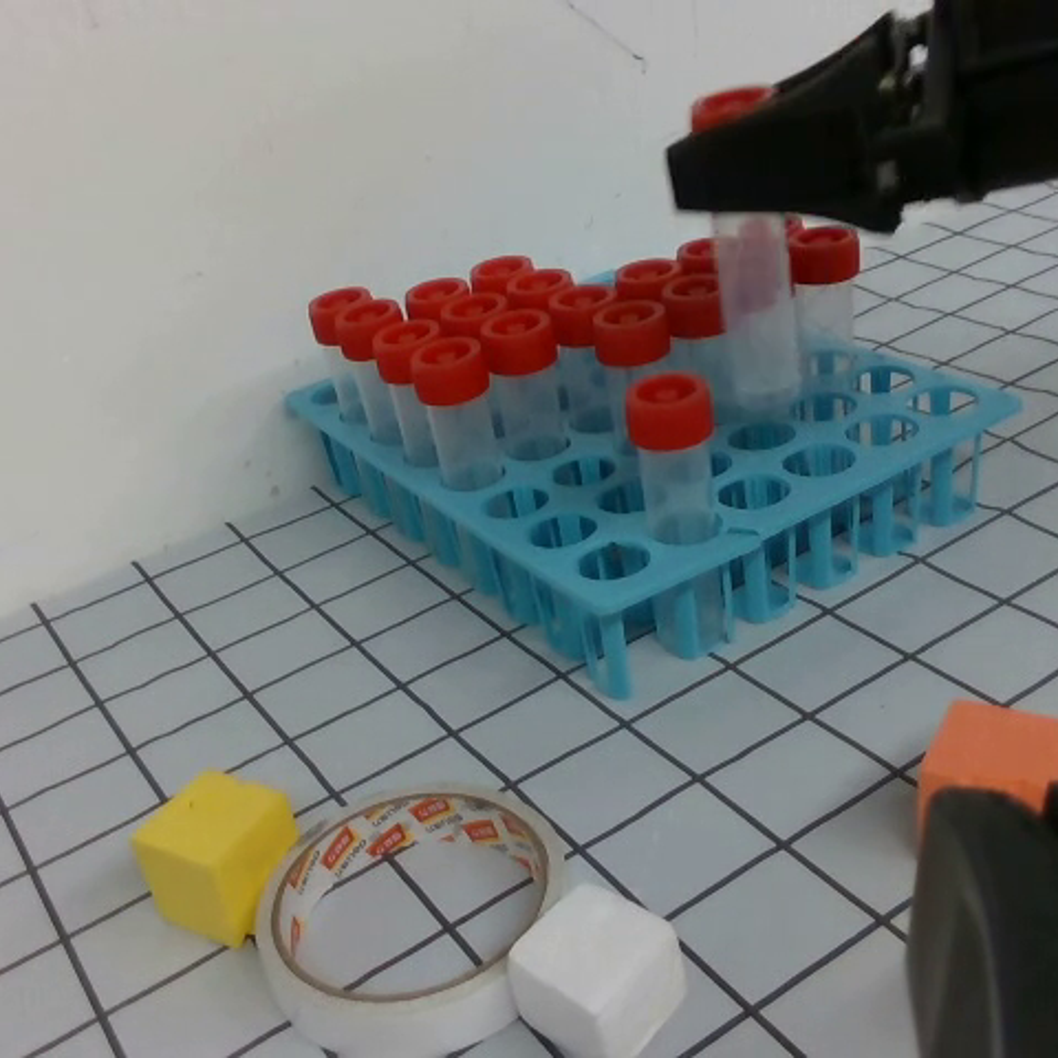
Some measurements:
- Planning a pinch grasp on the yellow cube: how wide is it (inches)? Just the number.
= 1.6
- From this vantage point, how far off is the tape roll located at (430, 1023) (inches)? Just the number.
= 14.0
